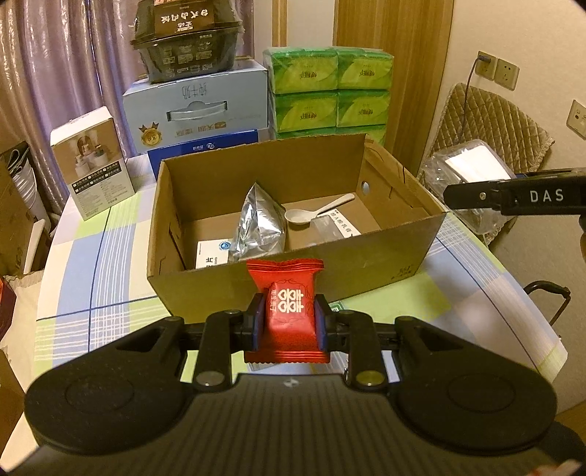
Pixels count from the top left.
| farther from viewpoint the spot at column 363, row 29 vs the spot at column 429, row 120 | spot at column 429, row 120 |
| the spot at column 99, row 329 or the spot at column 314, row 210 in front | spot at column 99, row 329 |
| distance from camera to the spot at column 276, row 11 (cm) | 79.2 |
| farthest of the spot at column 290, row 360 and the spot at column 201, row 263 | spot at column 201, row 263 |
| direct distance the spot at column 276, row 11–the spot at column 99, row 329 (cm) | 112.8 |
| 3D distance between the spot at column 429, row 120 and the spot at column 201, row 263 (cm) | 102.5 |
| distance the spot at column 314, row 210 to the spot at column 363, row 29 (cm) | 58.0 |
